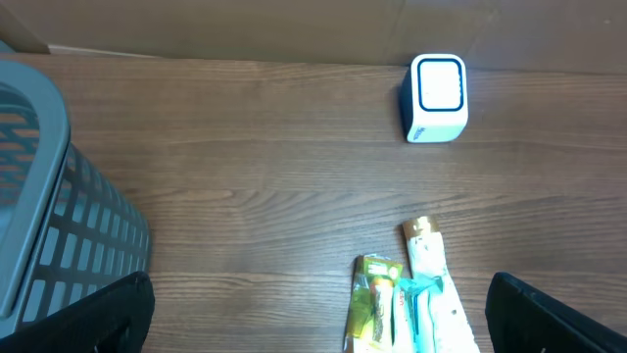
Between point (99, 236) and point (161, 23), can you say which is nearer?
point (99, 236)

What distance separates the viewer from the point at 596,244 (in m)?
0.49

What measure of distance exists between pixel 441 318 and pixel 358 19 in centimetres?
45.9

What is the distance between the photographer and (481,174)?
529 millimetres

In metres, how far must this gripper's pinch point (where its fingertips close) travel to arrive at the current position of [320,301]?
0.37

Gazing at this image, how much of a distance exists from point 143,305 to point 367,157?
18.53 inches

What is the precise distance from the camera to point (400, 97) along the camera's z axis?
1.876ft

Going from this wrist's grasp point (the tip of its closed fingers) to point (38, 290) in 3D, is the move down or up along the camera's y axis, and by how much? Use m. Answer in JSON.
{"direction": "down", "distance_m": 0.045}

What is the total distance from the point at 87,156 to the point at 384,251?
48.7 cm

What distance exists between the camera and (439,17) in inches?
20.03

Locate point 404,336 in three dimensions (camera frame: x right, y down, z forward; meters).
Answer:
(0.111, 0.200, 0.399)

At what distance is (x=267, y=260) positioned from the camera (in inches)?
18.08

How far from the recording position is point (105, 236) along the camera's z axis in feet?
1.02

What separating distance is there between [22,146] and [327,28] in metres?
0.44

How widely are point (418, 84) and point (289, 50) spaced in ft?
0.80

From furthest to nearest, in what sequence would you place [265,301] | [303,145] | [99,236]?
1. [303,145]
2. [265,301]
3. [99,236]

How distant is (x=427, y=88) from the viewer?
49.5 centimetres

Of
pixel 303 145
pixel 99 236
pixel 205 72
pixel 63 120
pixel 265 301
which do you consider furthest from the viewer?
pixel 205 72

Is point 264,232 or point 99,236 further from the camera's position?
point 264,232

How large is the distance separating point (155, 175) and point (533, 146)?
639 millimetres

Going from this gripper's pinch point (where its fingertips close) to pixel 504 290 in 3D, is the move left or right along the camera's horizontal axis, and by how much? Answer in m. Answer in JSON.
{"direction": "right", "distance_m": 0.048}

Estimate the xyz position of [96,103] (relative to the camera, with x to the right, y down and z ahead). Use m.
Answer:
(-0.374, -0.127, 0.537)

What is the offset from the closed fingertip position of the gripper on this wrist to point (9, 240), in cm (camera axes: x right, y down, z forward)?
(-17.5, 0.2, 8.6)

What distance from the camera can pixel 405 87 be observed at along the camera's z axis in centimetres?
53.9

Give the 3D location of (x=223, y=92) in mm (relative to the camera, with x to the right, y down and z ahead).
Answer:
(-162, -150, 558)

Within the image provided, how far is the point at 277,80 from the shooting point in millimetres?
573

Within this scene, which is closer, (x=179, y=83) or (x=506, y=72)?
(x=179, y=83)
